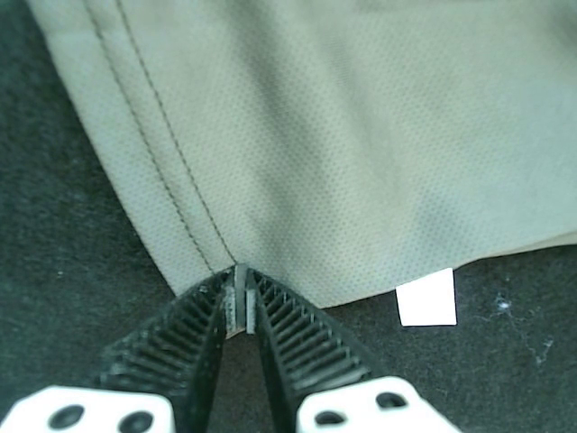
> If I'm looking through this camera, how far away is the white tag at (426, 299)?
15.4 cm
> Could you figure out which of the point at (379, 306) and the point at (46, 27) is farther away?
the point at (379, 306)
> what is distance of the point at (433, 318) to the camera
15.7 cm
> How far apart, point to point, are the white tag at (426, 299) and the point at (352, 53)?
9.3 cm
